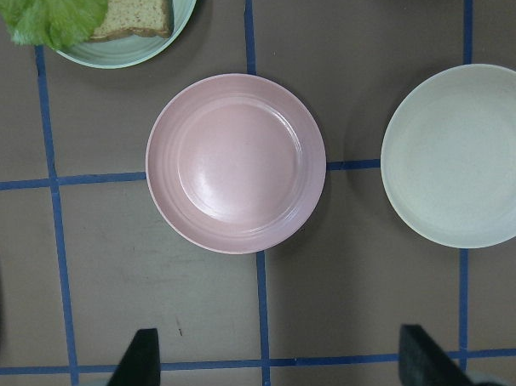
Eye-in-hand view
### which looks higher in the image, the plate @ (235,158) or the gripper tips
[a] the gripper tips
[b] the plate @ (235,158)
b

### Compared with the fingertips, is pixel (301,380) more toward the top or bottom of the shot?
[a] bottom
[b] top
a

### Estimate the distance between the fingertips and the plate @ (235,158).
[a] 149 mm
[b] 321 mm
b

